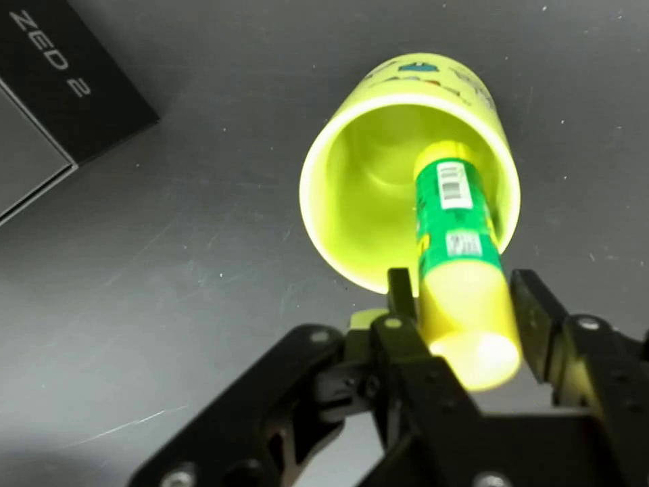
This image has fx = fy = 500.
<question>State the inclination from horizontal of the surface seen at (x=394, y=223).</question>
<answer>85°</answer>
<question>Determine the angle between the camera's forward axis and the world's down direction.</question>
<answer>33°</answer>
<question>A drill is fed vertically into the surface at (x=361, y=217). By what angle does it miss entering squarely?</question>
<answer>87°</answer>
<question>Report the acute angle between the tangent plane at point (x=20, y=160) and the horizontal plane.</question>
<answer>2°</answer>
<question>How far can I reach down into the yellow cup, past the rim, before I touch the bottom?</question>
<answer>92mm</answer>
